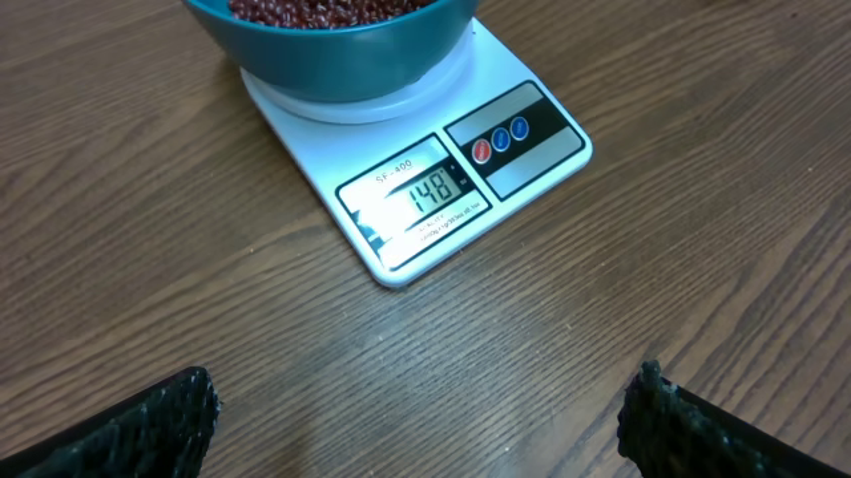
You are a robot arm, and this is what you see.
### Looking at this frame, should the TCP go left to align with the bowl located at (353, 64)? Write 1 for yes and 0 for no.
1

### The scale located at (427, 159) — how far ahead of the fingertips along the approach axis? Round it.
0.17 m.

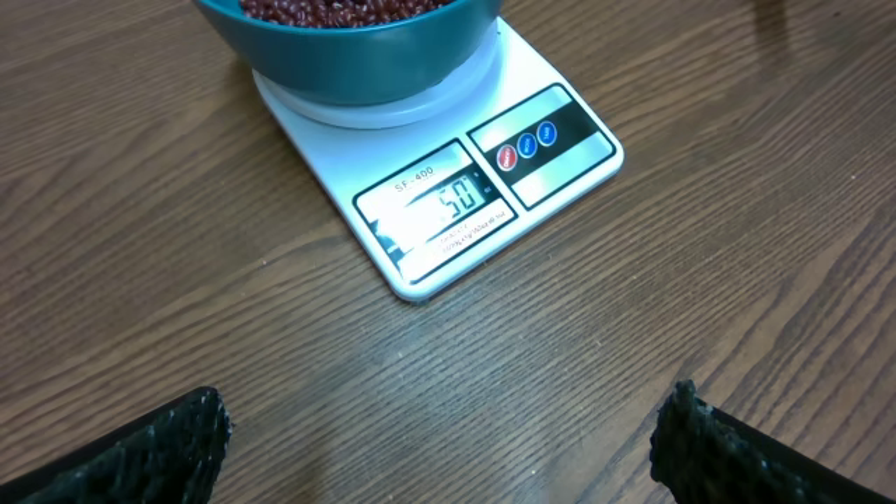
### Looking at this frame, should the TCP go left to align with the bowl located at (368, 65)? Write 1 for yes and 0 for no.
1

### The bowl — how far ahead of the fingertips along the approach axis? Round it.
0.13 m.

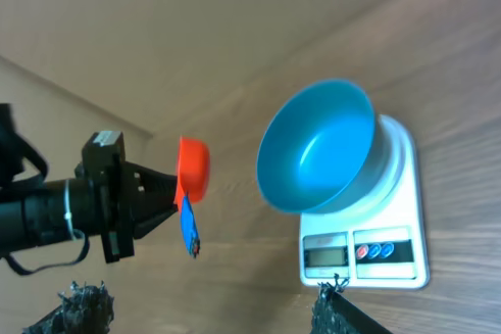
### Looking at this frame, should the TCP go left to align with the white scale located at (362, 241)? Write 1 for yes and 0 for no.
0

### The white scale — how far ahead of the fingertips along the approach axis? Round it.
0.25 m.

